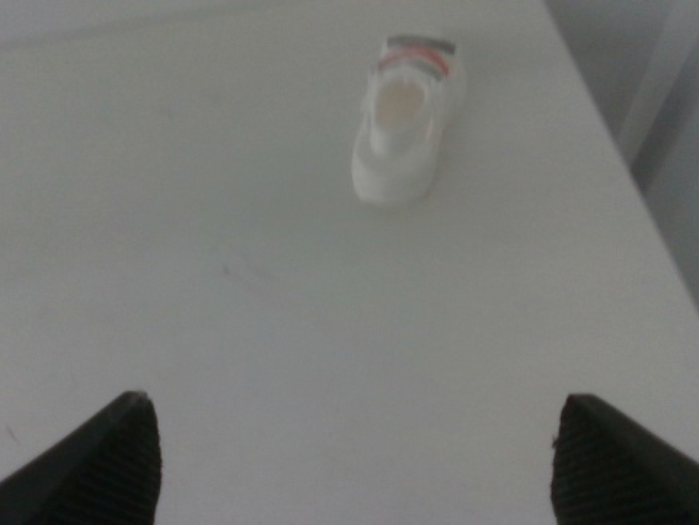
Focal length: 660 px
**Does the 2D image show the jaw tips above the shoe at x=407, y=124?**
no

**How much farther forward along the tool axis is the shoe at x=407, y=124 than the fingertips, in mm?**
271 millimeters

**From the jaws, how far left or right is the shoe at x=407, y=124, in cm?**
right 4.1 centimeters

